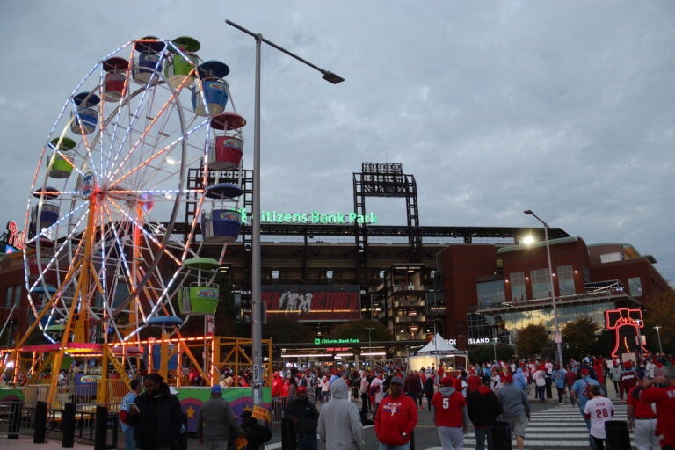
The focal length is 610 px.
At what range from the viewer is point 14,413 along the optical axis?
669 inches

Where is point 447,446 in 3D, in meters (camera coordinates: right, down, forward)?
(1.93, 3.89, 10.76)

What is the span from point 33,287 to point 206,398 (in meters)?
13.7

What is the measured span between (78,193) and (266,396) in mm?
13578

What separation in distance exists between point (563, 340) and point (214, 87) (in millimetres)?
53632

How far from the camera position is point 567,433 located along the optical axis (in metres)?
15.8

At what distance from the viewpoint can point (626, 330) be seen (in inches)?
2254

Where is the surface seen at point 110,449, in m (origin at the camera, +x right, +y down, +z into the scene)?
(-5.48, 5.41, 14.80)

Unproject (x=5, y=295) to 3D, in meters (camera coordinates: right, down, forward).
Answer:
(-40.04, 8.54, 74.06)

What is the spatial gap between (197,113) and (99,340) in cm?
4618

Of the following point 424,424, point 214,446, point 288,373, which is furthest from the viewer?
point 288,373

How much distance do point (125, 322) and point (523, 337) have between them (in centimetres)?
4455

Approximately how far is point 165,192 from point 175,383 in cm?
823

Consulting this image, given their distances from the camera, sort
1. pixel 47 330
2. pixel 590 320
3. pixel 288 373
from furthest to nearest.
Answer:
pixel 590 320 → pixel 288 373 → pixel 47 330

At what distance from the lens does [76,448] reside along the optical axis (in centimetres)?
1495

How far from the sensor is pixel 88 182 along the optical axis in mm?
25578

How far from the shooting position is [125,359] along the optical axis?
26547 mm

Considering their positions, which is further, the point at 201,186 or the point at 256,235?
the point at 201,186

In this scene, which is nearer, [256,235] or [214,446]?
[214,446]

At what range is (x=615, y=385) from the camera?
30109mm

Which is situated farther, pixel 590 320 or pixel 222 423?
pixel 590 320

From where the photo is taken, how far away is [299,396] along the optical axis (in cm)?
1064

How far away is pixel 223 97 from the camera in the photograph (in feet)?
83.5
